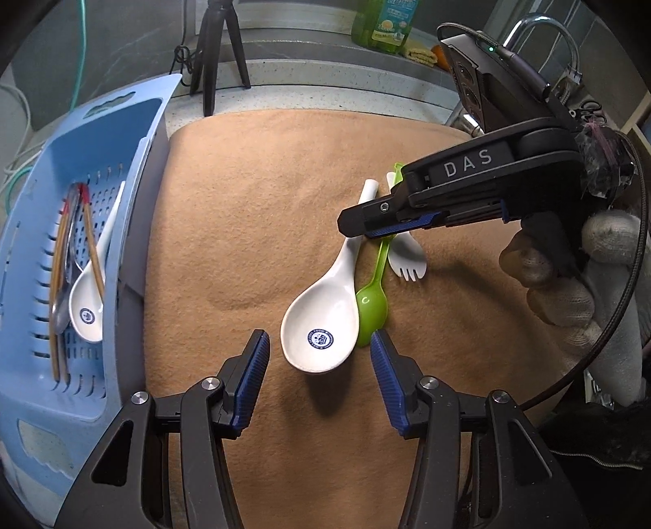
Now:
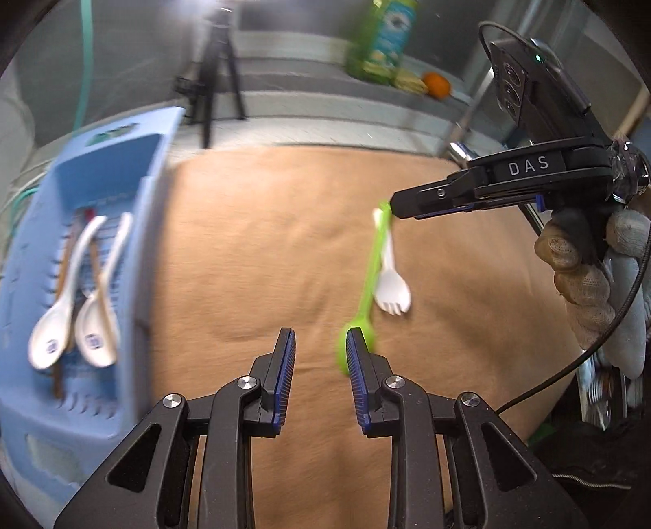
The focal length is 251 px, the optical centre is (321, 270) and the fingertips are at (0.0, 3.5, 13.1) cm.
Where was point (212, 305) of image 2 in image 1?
[211, 271]
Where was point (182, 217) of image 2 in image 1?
[180, 180]
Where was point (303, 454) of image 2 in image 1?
[310, 436]
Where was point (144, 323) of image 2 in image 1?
[137, 292]
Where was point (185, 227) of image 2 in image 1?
[183, 190]
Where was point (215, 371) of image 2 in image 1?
[211, 343]
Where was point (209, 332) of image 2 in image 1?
[207, 300]
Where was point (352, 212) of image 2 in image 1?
[363, 174]
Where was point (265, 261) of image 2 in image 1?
[270, 222]
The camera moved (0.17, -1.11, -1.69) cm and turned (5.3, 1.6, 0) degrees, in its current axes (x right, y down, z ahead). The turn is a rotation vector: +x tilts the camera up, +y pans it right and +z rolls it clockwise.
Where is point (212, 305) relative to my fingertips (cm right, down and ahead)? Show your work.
Match in image 1: (211, 271)
Lens distortion: too large to triangulate
Depth ≈ 16.6 cm
Right of the camera ≈ -7.7 cm
Down from the camera ≈ 2.5 cm
Offset = (right, down, depth) − fingertips = (-7.7, 2.5, 16.6) − (0.0, 3.5, 13.1) = (-7.7, -1.0, 3.5) cm
Between the fingers? no
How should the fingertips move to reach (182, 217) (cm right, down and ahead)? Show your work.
Match in image 1: (180, 180)
Lens distortion: too large to triangulate
Depth ≈ 19.4 cm
Right of the camera ≈ -12.2 cm
Down from the camera ≈ -4.7 cm
Offset = (right, down, depth) − fingertips = (-12.2, -4.7, 19.4) − (0.0, 3.5, 13.1) = (-12.2, -8.2, 6.3) cm
Between the fingers? no
